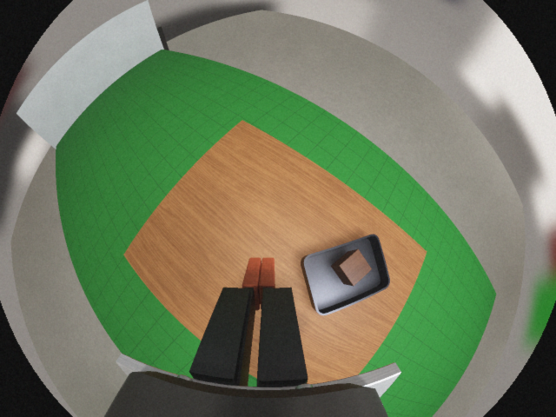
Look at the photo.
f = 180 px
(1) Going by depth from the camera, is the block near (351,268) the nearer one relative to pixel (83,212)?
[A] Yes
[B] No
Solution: A
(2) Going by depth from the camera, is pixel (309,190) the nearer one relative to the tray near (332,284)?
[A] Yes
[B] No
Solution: B
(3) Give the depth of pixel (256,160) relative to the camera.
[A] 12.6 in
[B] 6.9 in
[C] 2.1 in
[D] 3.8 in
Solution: A
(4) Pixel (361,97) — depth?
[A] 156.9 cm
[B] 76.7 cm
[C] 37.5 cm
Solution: A
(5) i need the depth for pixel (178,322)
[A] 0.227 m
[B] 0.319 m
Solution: A
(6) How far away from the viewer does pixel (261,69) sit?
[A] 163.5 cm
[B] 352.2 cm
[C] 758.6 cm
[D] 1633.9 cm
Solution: A
